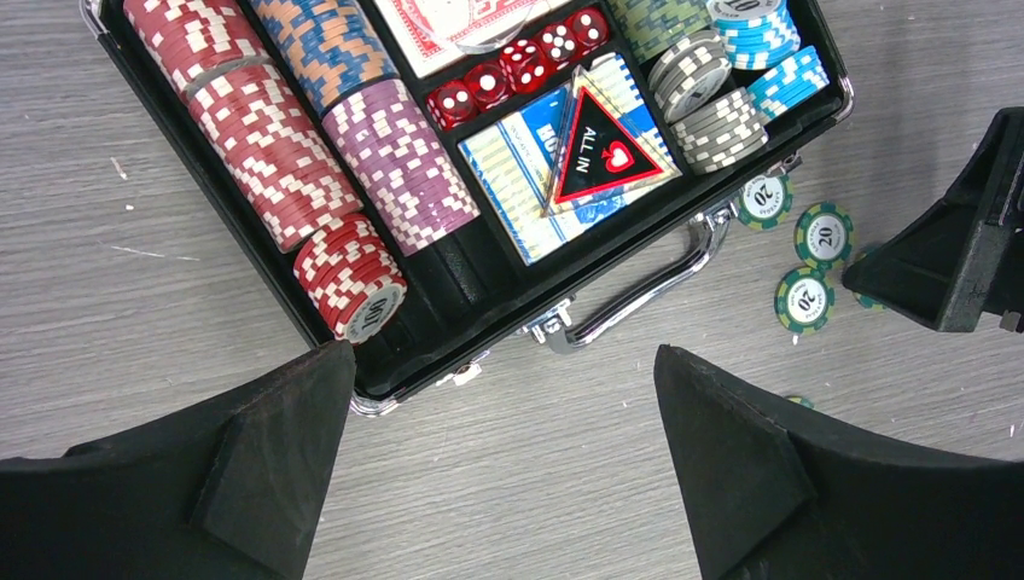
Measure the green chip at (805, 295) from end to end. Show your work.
True size ≈ 3.9 cm
Opposite edges: (791, 330), (817, 270)
Apparent size = sqrt((817 - 791)^2 + (330 - 270)^2) = 65 px
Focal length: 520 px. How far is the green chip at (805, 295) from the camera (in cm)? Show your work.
Distance from the camera = focal length * true size / apparent size = 520 * 3.9 / 65 = 31.2 cm
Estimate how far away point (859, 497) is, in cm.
6.3
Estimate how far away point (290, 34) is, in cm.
20.6
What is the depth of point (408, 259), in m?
0.241
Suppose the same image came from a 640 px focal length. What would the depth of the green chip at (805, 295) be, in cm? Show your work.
Distance from the camera = focal length * true size / apparent size = 640 * 3.9 / 65 = 38.4 cm
